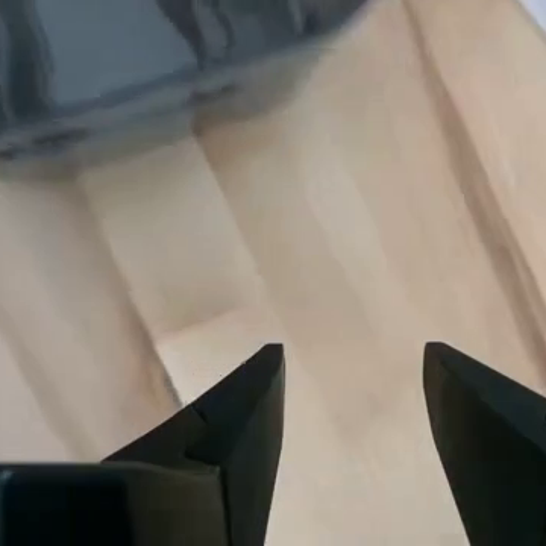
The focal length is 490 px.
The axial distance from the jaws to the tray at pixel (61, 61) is 8.0 centimetres.
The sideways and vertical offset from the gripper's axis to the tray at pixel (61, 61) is 9.5 centimetres to the left and 6.6 centimetres up.
